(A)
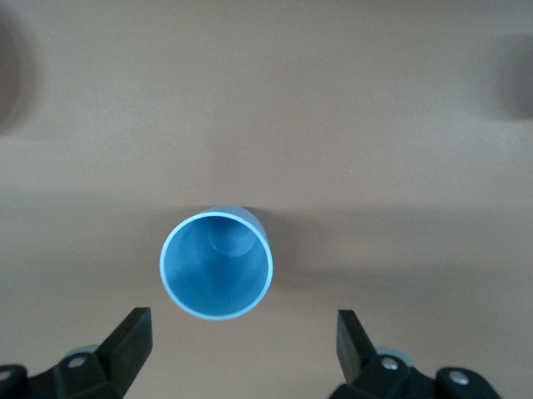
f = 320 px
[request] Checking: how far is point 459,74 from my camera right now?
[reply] 30.7 cm
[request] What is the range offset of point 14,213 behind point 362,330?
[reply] 20.0 cm
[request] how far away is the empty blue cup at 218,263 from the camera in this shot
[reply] 31.5 cm
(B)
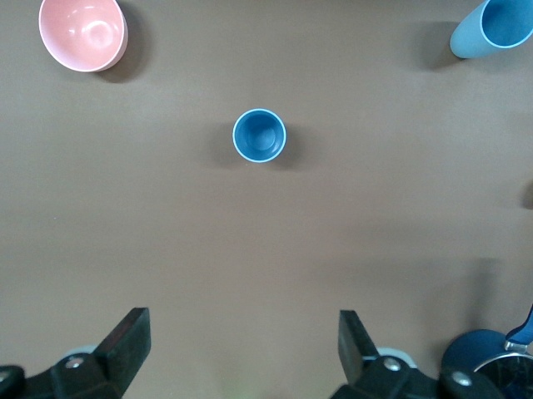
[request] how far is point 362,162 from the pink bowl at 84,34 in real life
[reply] 52.9 cm
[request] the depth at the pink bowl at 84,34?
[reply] 54.2 cm
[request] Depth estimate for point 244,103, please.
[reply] 56.9 cm
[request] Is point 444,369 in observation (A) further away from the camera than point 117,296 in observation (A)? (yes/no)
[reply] no
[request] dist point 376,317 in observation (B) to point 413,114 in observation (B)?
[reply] 39.6 cm
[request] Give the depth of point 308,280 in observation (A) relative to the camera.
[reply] 33.6 cm
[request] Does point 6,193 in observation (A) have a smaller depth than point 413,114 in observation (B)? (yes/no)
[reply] yes
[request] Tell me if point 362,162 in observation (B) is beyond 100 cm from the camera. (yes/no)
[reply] no
